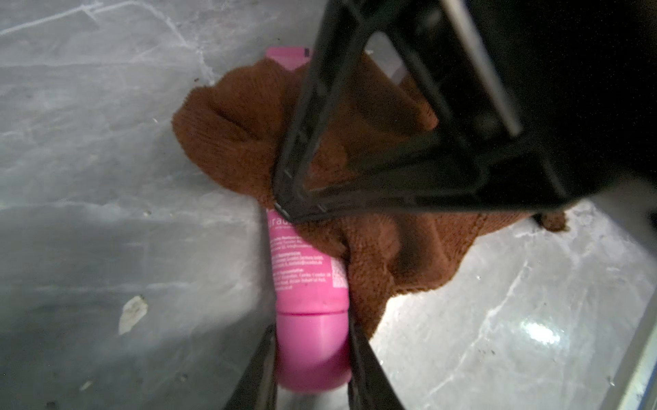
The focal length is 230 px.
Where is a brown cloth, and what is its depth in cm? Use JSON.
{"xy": [402, 254], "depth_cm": 10.4}
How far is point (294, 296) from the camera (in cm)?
8.5
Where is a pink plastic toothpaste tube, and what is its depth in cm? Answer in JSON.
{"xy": [313, 369], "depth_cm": 8.0}
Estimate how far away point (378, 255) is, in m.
0.096
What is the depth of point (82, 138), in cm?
10.1
